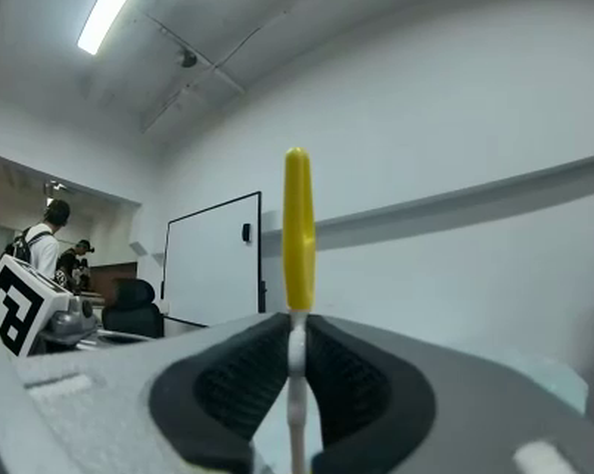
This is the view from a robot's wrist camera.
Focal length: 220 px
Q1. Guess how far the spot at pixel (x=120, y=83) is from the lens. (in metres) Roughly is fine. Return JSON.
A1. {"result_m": 2.0}

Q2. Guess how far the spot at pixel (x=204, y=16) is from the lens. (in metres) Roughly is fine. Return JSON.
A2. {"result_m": 1.4}

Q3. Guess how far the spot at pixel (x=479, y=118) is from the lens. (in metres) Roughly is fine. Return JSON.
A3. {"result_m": 1.0}

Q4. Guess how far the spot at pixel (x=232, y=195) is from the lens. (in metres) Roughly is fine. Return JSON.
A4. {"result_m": 2.0}

